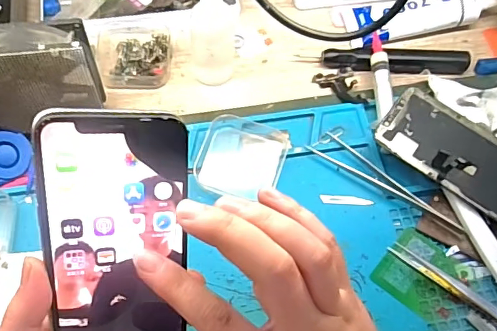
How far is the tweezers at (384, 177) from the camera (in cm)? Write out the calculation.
Edge pixels: (309, 146), (462, 230)
True size across the line of sight ~ 13.5 cm
Size in pixels = sqrt((462 - 309)**2 + (230 - 146)**2) = 175 px
Focal length ~ 450 px
Distance = focal length * true size / size in pixels = 450 * 13.5 / 175 = 34.7 cm
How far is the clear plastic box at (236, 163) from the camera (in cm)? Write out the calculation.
Edge pixels: (200, 146), (279, 175)
True size across the line of sight ~ 6.5 cm
Size in pixels = sqrt((279 - 200)**2 + (175 - 146)**2) = 84 px
Distance = focal length * true size / size in pixels = 450 * 6.5 / 84 = 34.8 cm
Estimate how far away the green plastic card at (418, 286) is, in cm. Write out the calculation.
Edge pixels: (395, 239), (484, 298)
True size across the line of sight ~ 7.7 cm
Size in pixels = sqrt((484 - 395)**2 + (298 - 239)**2) = 107 px
Distance = focal length * true size / size in pixels = 450 * 7.7 / 107 = 32.4 cm
